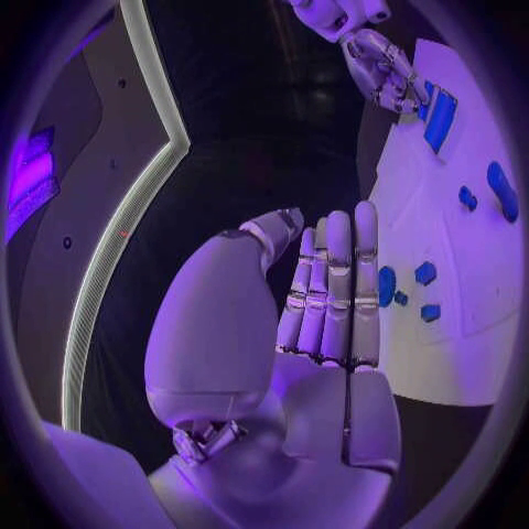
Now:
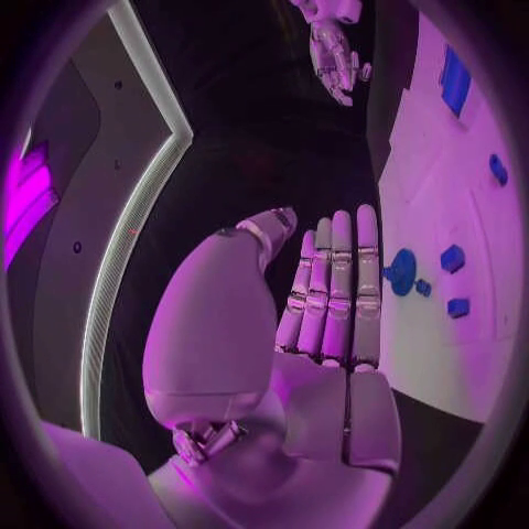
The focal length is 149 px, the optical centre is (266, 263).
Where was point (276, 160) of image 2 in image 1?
[269, 178]
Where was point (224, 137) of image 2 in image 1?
[220, 150]
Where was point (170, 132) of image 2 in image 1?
[167, 139]
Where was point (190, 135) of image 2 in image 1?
[186, 144]
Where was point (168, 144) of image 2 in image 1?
[164, 151]
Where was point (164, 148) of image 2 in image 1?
[161, 154]
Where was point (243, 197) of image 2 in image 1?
[236, 211]
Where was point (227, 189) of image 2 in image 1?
[221, 201]
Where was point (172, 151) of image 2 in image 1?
[168, 158]
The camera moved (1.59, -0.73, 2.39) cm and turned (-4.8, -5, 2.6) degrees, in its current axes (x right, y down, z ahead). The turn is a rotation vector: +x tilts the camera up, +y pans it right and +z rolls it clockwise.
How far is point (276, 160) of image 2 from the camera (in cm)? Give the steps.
In image 1: (269, 178)
Lens distortion: too large to triangulate
Estimated depth: about 79.8 cm
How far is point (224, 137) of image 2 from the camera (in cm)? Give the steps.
In image 1: (220, 150)
Lens distortion: too large to triangulate
Estimated depth: about 106.1 cm
